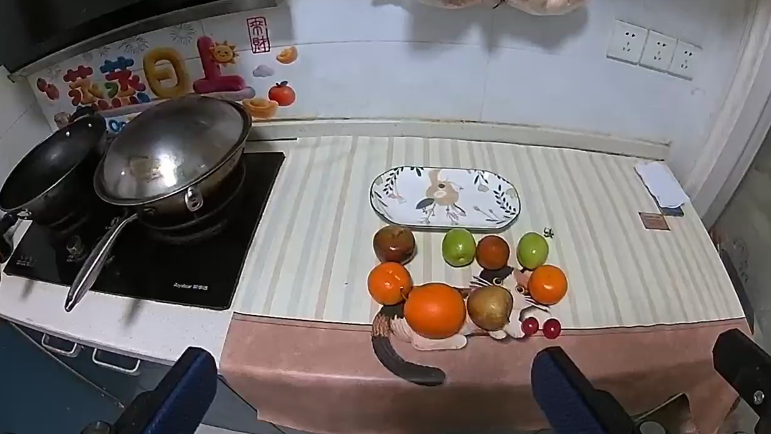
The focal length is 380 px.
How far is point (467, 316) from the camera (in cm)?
55.6
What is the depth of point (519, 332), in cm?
53.1
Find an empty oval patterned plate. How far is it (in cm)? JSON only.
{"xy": [444, 196], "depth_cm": 71.9}
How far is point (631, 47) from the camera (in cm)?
61.0
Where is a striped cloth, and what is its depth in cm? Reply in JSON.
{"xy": [608, 214], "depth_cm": 68.6}
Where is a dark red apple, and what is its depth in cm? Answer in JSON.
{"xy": [394, 243], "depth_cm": 59.0}
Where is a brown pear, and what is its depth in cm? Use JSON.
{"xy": [489, 307], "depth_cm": 50.6}
